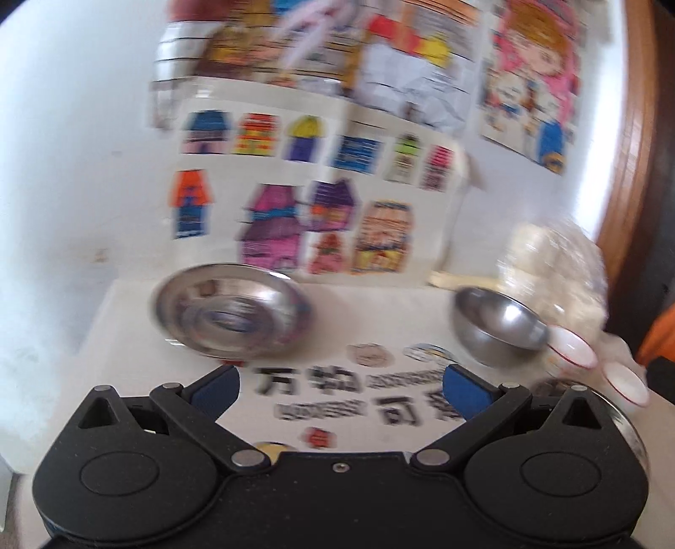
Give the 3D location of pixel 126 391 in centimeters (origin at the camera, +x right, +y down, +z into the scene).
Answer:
(-16.2, 7.6, 19.0)

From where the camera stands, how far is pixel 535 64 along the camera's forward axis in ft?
1.084

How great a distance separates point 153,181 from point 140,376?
0.207m

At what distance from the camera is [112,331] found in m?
0.240

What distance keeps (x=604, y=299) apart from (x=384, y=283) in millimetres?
348

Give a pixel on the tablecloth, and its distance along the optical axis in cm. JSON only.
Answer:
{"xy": [139, 333], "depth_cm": 24.8}

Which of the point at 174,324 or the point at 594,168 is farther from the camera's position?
the point at 594,168

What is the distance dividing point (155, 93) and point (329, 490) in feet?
1.179

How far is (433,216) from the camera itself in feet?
1.360

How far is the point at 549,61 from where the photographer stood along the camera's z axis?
330mm

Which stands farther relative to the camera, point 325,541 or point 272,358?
point 272,358

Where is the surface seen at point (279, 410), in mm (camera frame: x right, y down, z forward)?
(-45, 88, 218)

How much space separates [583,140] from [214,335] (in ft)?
2.301

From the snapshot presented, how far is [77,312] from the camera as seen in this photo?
31.6cm

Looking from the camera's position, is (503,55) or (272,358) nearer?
(272,358)

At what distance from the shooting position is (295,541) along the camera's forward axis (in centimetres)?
3.8

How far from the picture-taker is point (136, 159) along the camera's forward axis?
0.873 ft

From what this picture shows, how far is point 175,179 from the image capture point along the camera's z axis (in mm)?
292
